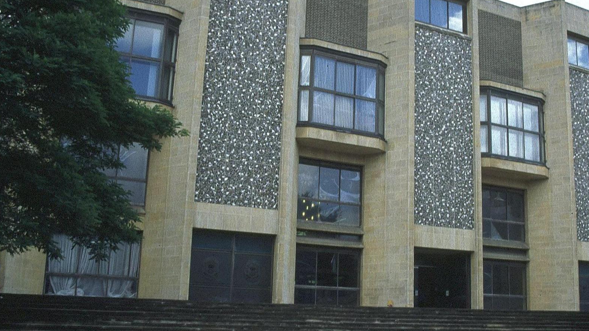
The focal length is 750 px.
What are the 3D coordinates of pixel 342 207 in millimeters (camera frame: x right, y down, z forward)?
(1769, 1524, 27496)

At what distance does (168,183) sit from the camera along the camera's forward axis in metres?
23.3

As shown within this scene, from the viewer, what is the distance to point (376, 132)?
27266mm

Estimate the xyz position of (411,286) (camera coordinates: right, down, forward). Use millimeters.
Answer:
(4057, 4186, 25939)

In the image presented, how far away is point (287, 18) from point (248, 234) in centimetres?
748

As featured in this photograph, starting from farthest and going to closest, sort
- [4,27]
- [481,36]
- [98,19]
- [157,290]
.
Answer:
[481,36] → [157,290] → [98,19] → [4,27]

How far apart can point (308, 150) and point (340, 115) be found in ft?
5.62

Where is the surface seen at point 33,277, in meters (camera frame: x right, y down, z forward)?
(-7.33, 3.12, 21.52)

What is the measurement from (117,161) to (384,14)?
14629mm

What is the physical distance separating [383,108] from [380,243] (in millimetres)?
5013

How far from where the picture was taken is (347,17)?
28448 millimetres

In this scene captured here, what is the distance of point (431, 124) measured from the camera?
92.3 ft

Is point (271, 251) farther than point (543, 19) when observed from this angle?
No

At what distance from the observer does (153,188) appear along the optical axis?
23.7 m

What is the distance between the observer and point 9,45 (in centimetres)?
1310

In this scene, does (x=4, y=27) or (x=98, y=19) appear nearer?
(x=4, y=27)

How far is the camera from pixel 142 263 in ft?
76.7

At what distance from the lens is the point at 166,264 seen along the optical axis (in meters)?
22.8

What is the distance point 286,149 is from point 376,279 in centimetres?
590

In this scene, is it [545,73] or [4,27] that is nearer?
[4,27]

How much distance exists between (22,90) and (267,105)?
38.6ft

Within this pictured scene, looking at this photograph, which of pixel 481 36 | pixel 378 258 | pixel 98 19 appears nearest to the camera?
pixel 98 19

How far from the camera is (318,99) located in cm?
2620
